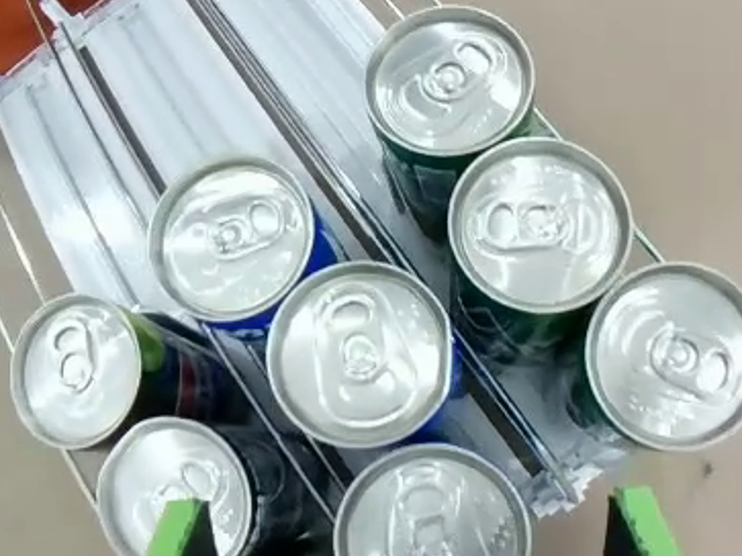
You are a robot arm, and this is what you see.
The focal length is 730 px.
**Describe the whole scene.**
Several drink cans with silver tops stand in rows on a pale rack divided by thin metal rails, seen from above. Some cans have green sides, some have blue sides, and others are dark. Two bright green gripper tips show at the bottom of the view, and the surface around the rack is tan.

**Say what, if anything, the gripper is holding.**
Nothing.

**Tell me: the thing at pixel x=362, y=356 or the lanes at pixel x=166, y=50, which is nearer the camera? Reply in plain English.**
The thing at pixel x=362, y=356 is closest.

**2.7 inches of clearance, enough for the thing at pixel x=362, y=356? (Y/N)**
Y

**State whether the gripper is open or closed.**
Open.

